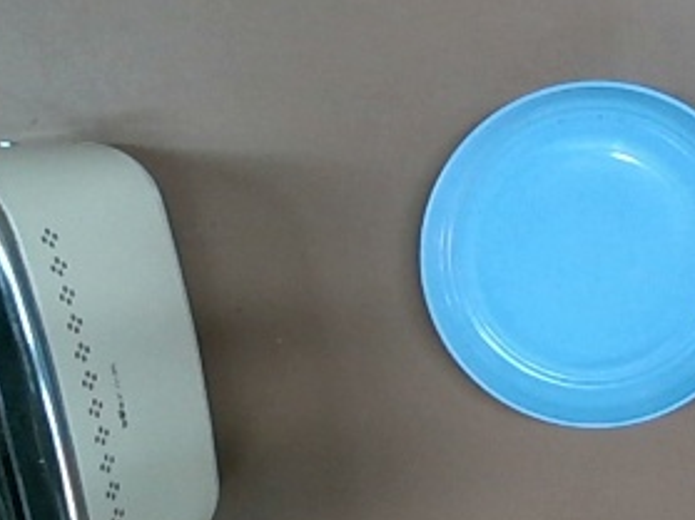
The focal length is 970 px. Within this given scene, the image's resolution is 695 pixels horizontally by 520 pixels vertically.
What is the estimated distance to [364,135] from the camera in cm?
56.8

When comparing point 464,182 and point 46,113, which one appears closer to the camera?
point 464,182

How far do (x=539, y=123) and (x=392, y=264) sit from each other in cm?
12.1

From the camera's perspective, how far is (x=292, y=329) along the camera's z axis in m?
0.59

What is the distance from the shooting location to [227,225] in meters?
0.59

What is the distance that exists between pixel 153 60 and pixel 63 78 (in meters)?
0.05

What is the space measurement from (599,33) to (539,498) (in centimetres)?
28.0

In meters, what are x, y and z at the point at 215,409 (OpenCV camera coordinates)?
(-0.077, 0.091, 0.609)

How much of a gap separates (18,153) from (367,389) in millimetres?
231

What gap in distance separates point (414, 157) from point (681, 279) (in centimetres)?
17.0

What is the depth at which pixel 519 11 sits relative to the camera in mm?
540

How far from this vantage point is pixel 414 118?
1.839 ft

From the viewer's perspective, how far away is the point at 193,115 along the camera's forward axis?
58.6 centimetres

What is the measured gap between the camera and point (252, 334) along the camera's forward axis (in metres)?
0.60

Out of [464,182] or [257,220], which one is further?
[257,220]

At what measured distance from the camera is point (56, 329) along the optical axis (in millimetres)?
443

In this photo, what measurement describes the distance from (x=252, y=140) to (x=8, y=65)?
148 millimetres

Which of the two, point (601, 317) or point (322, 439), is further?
point (322, 439)

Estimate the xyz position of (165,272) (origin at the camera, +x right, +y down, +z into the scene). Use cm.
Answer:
(-9.8, 0.7, 56.1)

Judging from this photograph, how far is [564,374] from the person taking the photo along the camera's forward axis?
0.56 meters

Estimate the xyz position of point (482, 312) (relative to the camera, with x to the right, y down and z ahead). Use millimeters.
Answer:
(79, 30, 559)
